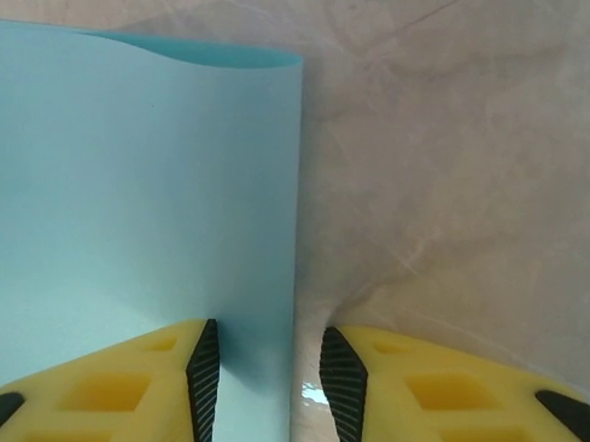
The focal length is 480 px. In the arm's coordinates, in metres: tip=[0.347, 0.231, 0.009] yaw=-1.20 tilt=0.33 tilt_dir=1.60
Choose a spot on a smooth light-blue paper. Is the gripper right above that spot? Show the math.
Smooth light-blue paper: pixel (99, 180)
Where the gripper would land: (277, 342)
Gap right in the picture ≈ -0.035 m
Gap up in the picture ≈ 0.031 m
Picture right, in the arm's axes = (cos(yaw), sin(yaw)) = (cos(-1.20), sin(-1.20)) = (0.362, -0.932)
Picture up, in the arm's axes = (-sin(yaw), cos(yaw)) = (0.932, 0.362)
Move = gap right · picture right + gap up · picture up = -0.035 · (0.362, -0.932) + 0.031 · (0.932, 0.362) = (0.016, 0.044) m
Target = tip + move = (0.347, 0.231) + (0.016, 0.044) = (0.363, 0.275) m
Length of the move = √(0.016² + 0.044²) = 0.047 m
Lined up (within 0.02 m)? 0.047 ≥ 0.02, so no
